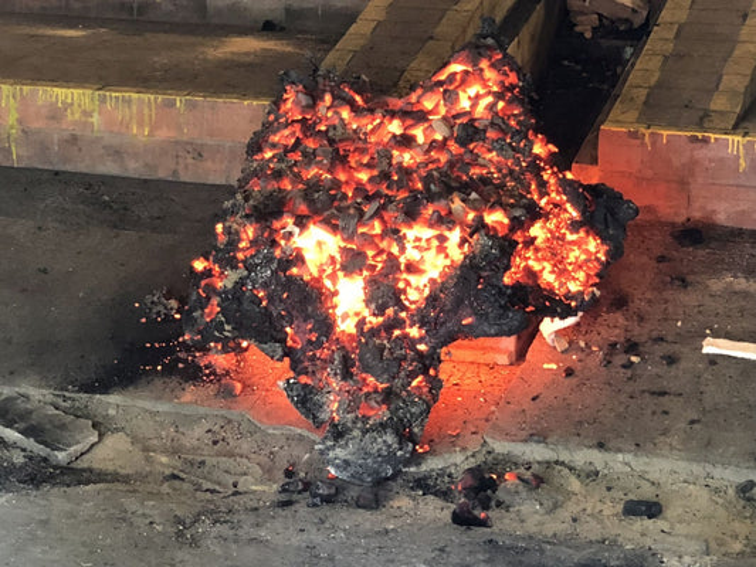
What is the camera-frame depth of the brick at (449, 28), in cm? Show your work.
Opposite edges: (432, 38), (470, 14)
Actual span across the line of sight ≈ 34.9 cm
Span in pixels = √((470 - 432)² + (38 - 14)²) = 45 px
Focal length ≈ 1370 px
Depth = focal length · actual span / span in pixels = 1370 · 34.9 / 45 = 1062.5 cm
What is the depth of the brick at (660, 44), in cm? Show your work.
Opposite edges: (645, 44), (673, 47)
Actual span across the line of sight ≈ 20.8 cm
Span in pixels = √((673 - 645)² + (47 - 44)²) = 28 px
Depth = focal length · actual span / span in pixels = 1370 · 20.8 / 28 = 1017.7 cm
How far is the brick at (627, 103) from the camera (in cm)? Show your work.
Opposite edges: (606, 122), (648, 89)
Actual span across the line of sight ≈ 35.7 cm
Span in pixels = √((648 - 606)² + (122 - 89)²) = 53 px
Depth = focal length · actual span / span in pixels = 1370 · 35.7 / 53 = 922.8 cm
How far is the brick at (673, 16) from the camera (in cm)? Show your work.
Opposite edges: (659, 14), (687, 14)
Actual span across the line of sight ≈ 21.5 cm
Span in pixels = 687 - 659 = 28 px
Depth = focal length · actual span / span in pixels = 1370 · 21.5 / 28 = 1052.0 cm
